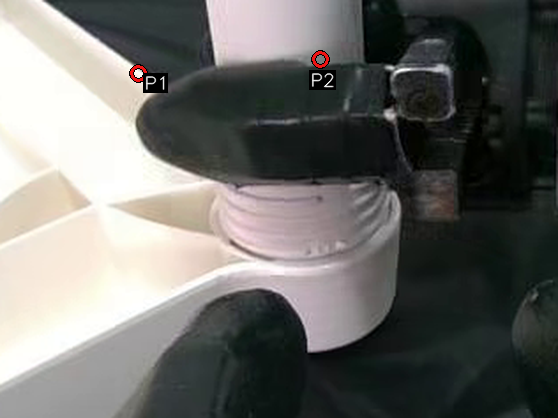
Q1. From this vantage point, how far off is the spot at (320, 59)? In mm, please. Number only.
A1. 147

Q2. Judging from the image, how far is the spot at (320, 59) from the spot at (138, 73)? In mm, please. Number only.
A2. 98

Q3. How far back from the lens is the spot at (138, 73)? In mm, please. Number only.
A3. 230

